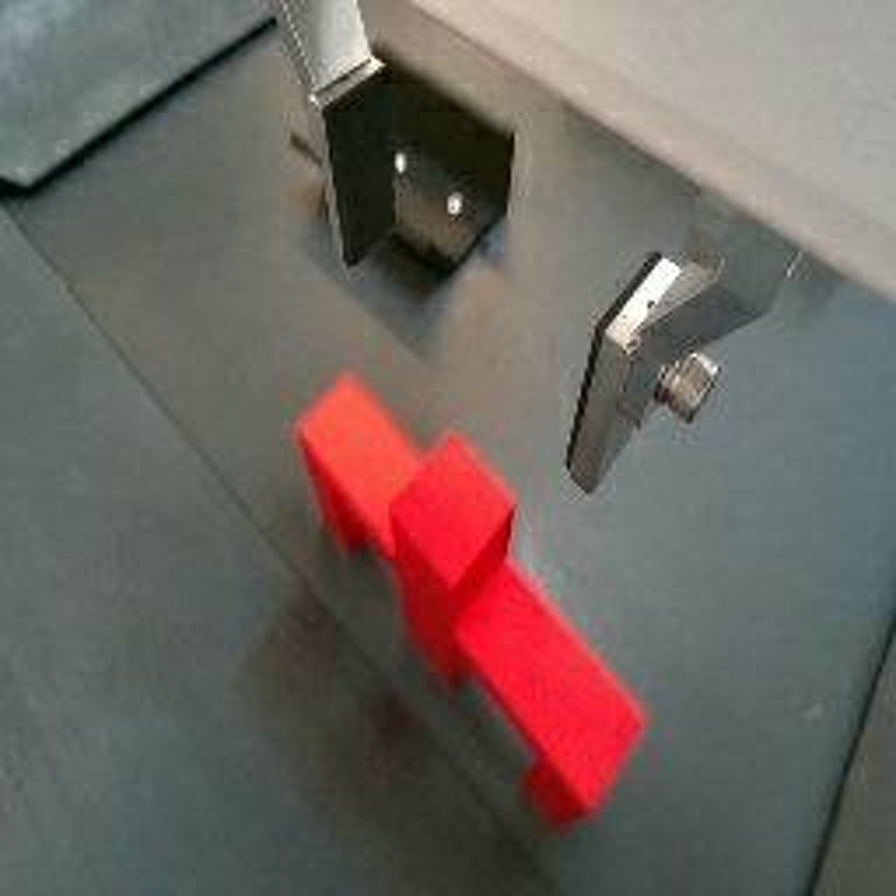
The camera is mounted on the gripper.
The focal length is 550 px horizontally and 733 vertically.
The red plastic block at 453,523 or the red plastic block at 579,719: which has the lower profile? red plastic block at 579,719
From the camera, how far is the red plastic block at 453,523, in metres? 0.177
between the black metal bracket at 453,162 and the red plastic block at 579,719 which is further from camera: black metal bracket
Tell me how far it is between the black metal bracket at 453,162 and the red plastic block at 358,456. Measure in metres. 0.220
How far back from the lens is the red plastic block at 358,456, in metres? 0.225
